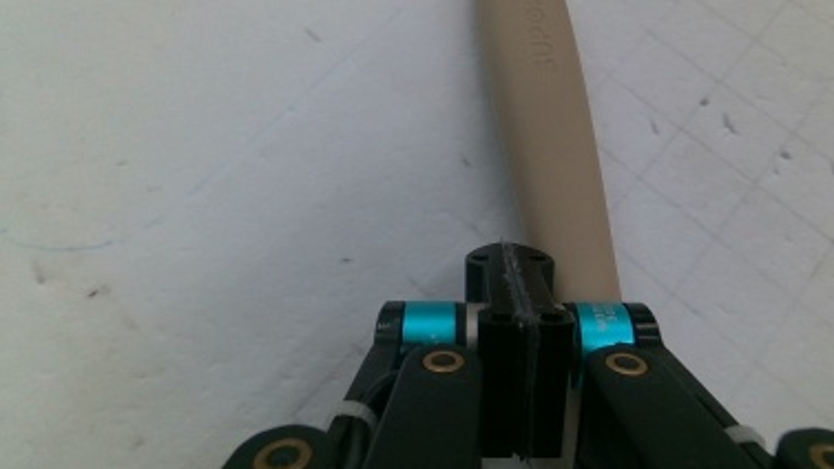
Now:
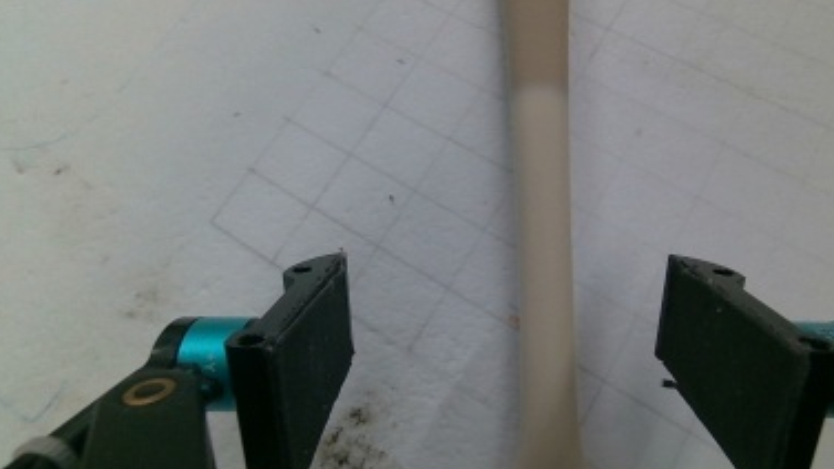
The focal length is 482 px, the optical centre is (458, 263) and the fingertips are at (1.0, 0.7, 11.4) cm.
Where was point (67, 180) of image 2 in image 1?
[103, 308]
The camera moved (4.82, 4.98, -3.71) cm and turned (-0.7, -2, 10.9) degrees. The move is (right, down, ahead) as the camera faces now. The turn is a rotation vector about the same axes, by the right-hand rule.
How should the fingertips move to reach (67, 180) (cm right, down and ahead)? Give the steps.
Match in image 1: (103, 308)
Lens distortion: small
Corrected for the turn = (103, 308) rotated by (0.7, 2, -10.9) degrees = (143, 364)
Shift in y = 364 - 180 = 184 px
Pixels from centre = 364 - 263 = 101 px
Depth = (focal length · move down - pixels from centre · move ahead) / shift = (482 · 4.98 - 101 · (-3.71)) / 184 = (2400.36 - (-374.71)) / 184 = 2775.07 / 184 = 15.1 cm
Right of the camera ≈ -12.4 cm
Down from the camera ≈ -2.6 cm
Offset = (right, down, depth) - fingertips = (-12.4, -2.6, 15.1) - (1.0, 0.7, 11.4) = (-13.4, -3.3, 3.7) cm
Between the fingers? no
